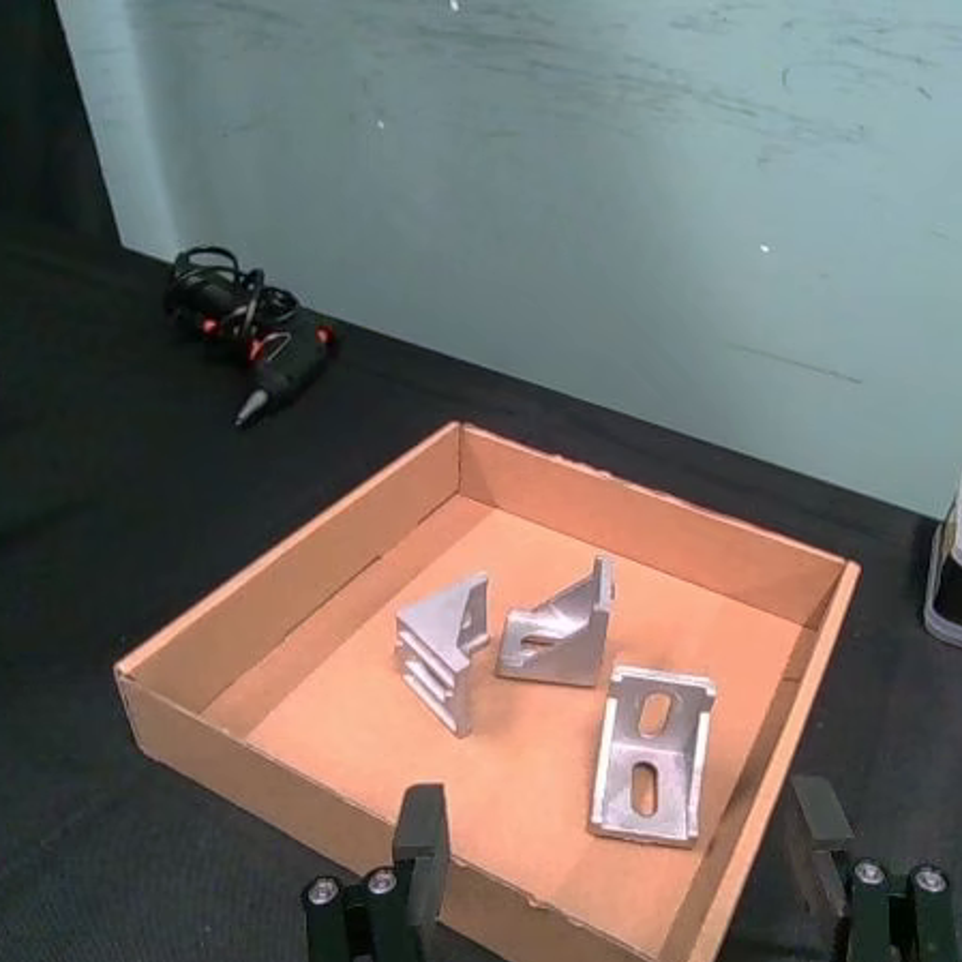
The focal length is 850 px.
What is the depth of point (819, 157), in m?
0.649
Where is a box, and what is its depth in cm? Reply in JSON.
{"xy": [271, 695], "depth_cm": 31.3}
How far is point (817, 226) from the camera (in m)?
0.674
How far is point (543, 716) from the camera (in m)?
0.318
